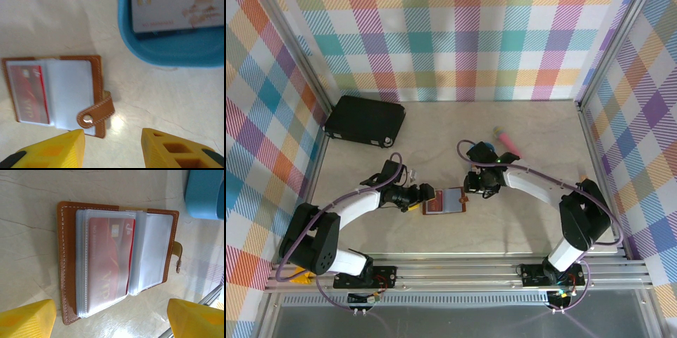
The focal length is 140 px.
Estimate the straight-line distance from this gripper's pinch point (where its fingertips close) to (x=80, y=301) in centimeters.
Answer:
3.7

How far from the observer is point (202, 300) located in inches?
18.10

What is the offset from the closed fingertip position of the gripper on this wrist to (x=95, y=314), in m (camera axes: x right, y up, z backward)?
(-0.017, -0.031, -0.057)

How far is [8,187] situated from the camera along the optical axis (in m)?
0.078

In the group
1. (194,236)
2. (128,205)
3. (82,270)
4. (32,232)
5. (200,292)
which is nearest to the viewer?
(32,232)

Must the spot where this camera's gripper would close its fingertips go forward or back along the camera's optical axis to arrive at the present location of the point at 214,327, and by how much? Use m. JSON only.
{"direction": "back", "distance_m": 0.036}

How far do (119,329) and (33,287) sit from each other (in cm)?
13.5

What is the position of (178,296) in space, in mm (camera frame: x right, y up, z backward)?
(150, -92, -299)

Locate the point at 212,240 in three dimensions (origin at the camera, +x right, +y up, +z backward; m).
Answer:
(0.275, 0.036, -0.362)

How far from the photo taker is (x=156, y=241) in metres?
0.168

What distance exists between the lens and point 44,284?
4.16 inches

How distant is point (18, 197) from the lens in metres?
0.082

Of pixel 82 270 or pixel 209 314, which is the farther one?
pixel 82 270

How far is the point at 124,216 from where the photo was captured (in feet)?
0.406

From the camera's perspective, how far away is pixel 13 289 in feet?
0.304

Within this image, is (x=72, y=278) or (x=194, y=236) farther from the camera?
(x=194, y=236)

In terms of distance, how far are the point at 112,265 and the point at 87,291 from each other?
3.2 centimetres

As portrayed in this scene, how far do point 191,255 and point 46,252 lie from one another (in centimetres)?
28.9

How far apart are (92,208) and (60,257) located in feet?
0.150

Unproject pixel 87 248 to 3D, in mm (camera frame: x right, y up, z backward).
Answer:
(-17, 5, -107)

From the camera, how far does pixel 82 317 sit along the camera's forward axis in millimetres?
139

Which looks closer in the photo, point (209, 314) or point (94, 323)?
point (209, 314)

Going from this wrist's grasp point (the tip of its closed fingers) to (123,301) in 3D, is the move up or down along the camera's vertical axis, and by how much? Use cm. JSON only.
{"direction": "down", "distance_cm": 2.5}

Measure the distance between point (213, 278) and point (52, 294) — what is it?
0.555m

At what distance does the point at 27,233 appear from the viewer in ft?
0.294

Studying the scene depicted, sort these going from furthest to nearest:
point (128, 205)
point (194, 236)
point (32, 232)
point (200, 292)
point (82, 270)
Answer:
point (200, 292), point (194, 236), point (128, 205), point (82, 270), point (32, 232)
